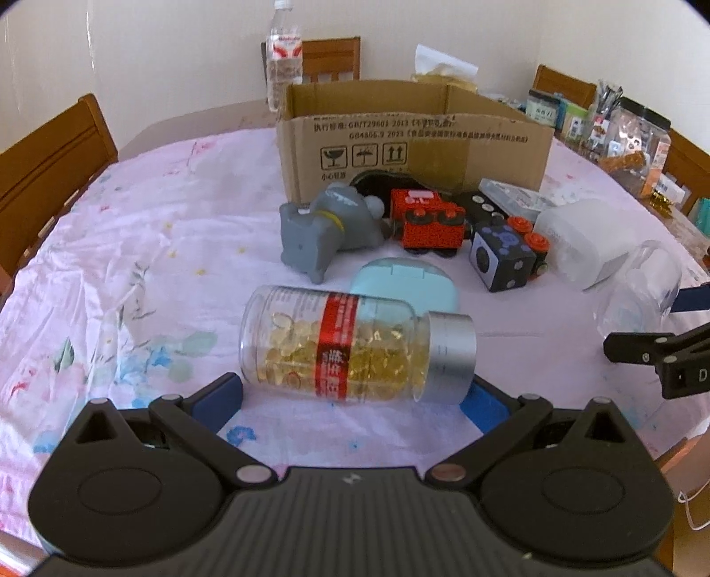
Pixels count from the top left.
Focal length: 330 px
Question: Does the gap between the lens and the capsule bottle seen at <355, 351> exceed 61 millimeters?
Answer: Yes

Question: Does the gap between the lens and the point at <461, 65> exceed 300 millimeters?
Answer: Yes

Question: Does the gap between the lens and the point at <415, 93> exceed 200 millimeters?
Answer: Yes

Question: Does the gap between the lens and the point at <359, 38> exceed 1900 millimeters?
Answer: No

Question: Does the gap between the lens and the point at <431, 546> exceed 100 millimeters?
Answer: No

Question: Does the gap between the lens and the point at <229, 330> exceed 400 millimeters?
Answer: No

